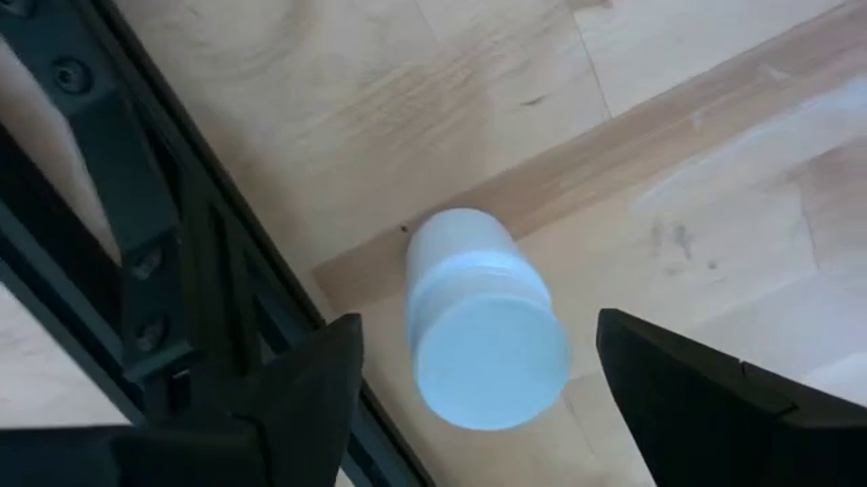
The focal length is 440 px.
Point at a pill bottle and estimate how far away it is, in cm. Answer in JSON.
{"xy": [482, 325], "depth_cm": 10.2}
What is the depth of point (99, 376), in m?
0.15
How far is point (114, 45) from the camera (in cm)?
12.6
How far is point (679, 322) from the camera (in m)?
0.19
